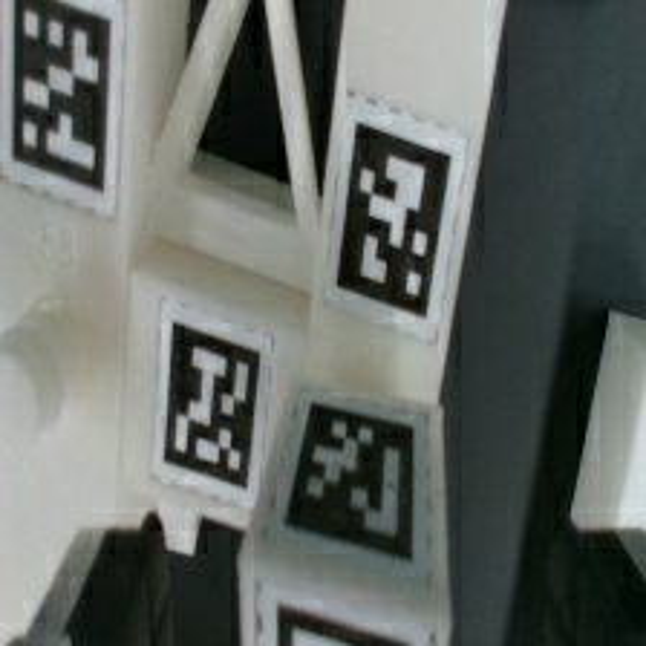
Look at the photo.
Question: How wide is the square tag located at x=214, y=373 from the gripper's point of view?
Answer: 24 mm.

